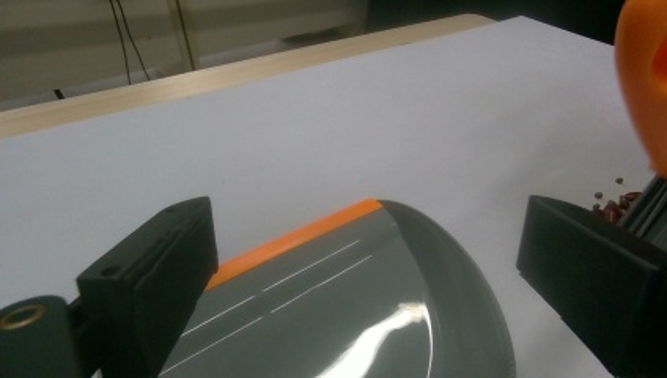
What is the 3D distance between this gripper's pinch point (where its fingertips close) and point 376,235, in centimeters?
11.3

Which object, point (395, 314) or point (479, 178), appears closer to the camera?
point (395, 314)

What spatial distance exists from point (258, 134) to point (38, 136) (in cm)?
18.5

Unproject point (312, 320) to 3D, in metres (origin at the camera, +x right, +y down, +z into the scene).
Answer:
(-0.012, 0.070, 0.183)

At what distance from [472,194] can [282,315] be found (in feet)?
0.561

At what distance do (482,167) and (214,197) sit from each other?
0.718 ft

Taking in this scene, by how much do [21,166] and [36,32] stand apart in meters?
1.084

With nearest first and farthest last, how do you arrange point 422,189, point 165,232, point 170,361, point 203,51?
1. point 165,232
2. point 170,361
3. point 422,189
4. point 203,51

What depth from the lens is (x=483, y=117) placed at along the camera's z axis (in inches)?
13.83

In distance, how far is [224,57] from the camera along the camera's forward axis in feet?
4.734

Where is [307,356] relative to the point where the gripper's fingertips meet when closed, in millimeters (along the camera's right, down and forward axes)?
(-23, 76, 56)

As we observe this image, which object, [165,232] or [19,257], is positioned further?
[19,257]

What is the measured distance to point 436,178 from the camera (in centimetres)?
27.7

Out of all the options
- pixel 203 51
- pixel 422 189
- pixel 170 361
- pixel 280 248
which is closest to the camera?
pixel 170 361

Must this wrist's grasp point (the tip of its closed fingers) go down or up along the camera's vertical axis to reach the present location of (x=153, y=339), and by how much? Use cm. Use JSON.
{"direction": "down", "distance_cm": 2.0}

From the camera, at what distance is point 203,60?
1397mm

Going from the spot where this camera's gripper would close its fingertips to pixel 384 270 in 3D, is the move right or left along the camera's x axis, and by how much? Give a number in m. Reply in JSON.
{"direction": "right", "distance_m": 0.021}

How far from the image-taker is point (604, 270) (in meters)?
0.061

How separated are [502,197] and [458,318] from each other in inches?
4.73

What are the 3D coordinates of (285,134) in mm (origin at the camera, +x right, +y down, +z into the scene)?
(-44, -50, 311)

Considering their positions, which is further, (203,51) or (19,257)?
(203,51)

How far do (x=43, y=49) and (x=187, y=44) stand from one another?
17.70 inches

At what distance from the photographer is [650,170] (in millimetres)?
299

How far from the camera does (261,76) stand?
430 millimetres

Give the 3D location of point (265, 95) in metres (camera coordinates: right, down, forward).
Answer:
(-0.073, -0.099, 0.361)

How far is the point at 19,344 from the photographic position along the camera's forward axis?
0.164ft

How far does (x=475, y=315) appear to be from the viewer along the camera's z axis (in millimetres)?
182
